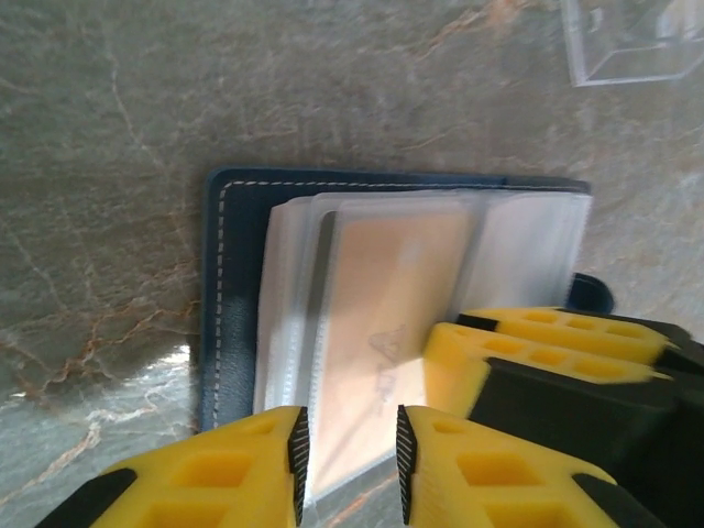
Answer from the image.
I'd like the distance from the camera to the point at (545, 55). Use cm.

14.1 centimeters.

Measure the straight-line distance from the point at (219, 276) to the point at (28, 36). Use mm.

54 millimeters.

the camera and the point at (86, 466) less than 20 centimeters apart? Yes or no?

Yes.

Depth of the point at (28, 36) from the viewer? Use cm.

6.8 centimeters.

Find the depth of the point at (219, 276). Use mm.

98 millimeters.

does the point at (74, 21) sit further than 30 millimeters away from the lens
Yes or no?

Yes.

